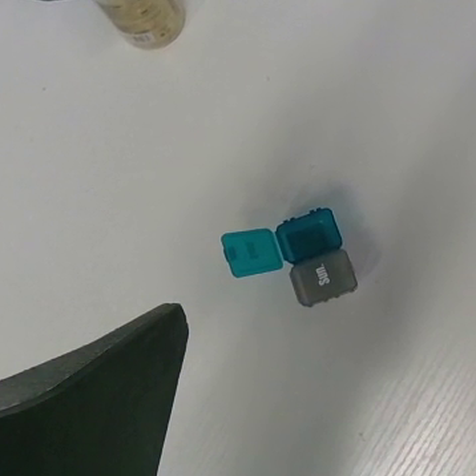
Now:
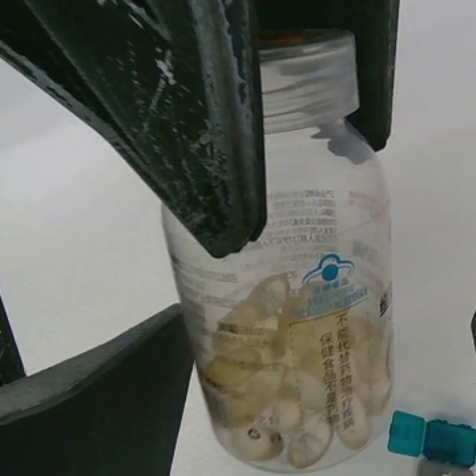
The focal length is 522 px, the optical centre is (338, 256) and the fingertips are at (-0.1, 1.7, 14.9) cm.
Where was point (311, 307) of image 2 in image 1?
out of view
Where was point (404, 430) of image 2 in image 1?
[246, 249]
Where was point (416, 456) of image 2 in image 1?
[280, 268]
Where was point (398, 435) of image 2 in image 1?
[238, 258]
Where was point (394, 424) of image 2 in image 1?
[227, 249]
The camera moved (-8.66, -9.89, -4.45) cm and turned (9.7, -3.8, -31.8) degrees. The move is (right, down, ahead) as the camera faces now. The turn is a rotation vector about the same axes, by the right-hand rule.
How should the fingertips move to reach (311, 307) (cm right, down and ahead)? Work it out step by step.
Match in image 1: out of view, so can't triangulate
Estimated depth ~ 10.7 cm
Right of the camera = (x - centre x) * depth / focal length = (311 - 338) * 10.7 / 522 = -0.6 cm
Down from the camera = (y - centre y) * depth / focal length = (307 - 256) * 10.7 / 522 = 1.0 cm
From the fingertips = (right, down, depth) - fingertips = (-0.6, 1.0, 10.7) - (-0.1, 1.7, 14.9) = (-0.5, -0.7, -4.2) cm
Would the fingertips close on that exact spot? no
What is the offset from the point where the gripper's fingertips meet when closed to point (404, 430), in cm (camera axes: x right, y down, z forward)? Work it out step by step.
Match in image 1: (246, 249)
Lens distortion: small
With the camera's turn undone = (246, 249) rotated by (-9.7, 3.8, 31.8) degrees = (273, 295)
Disparity in y = 295 - 430 = -135 px
Pixels from centre = 295 - 256 = 39 px
Depth = (focal length * move down - pixels from centre * move ahead) / disparity = (522 * (-9.89) - 39 * (-4.45)) / (-135) = (-5162.58 - (-173.55)) / (-135) = -4989.03 / (-135) = 37.0 cm
Right of the camera = (x - centre x) * depth / focal length = (404 - 338) * 37.0 / 522 = 4.7 cm
Down from the camera = (y - centre y) * depth / focal length = (430 - 256) * 37.0 / 522 = 12.3 cm
From the fingertips = (right, down, depth) - fingertips = (4.7, 12.3, 37.0) - (-0.1, 1.7, 14.9) = (4.8, 10.6, 22.1) cm
Would the fingertips close on that exact spot? no
